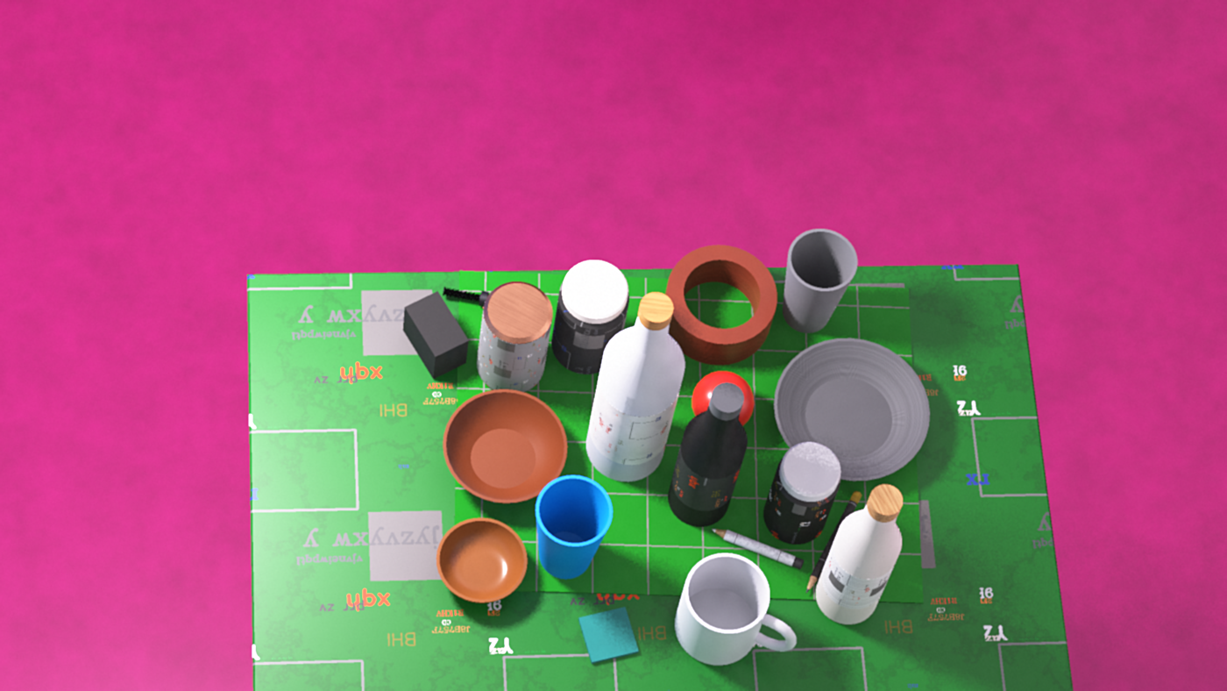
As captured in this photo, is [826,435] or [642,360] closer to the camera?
[642,360]

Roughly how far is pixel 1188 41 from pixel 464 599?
184.0 centimetres

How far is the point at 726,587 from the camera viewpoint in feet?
10.25

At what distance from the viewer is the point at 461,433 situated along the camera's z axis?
10.385ft

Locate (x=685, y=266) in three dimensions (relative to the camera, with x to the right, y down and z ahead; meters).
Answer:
(0.071, -0.078, 3.231)

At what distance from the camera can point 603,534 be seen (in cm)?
303.3

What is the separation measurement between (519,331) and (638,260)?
1208 mm

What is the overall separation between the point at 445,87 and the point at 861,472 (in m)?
1.37

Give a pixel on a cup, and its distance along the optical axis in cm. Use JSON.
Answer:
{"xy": [817, 278], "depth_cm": 325.8}

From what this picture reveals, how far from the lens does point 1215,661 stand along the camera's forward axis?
4124 millimetres

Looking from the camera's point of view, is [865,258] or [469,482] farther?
[865,258]

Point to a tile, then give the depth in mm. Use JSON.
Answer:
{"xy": [608, 635], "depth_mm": 3102}

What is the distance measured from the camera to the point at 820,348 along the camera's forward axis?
3.23 meters

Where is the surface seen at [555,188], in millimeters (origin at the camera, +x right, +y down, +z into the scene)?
(-77, -208, 4335)

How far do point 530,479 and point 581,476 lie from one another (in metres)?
0.12

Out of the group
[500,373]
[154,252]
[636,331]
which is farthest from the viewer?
[154,252]

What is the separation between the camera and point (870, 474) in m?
3.18

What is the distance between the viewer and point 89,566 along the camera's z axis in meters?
4.04

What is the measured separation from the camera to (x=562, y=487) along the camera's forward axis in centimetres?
306.7
